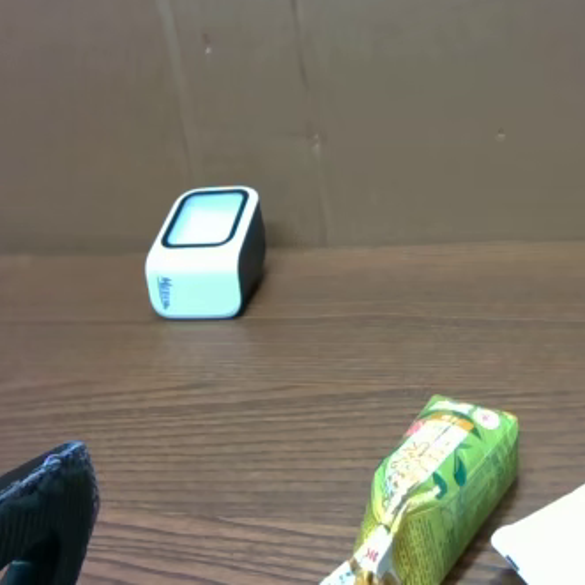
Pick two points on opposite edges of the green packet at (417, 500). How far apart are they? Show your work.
Real size ≈ 5.6 cm
Edge pixels: (377, 472), (471, 538)
Size in the image = √((471 - 377)² + (538 - 472)²) = 115 px
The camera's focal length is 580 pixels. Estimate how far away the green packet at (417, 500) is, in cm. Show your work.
Depth = focal length · real size / size in the image = 580 · 5.6 / 115 = 28.2 cm
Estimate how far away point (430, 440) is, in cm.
28.2
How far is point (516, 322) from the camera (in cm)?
47.4
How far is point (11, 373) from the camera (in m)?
0.481
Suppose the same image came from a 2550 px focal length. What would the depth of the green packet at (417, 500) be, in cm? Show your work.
Depth = focal length · real size / size in the image = 2550 · 5.6 / 115 = 124.2 cm
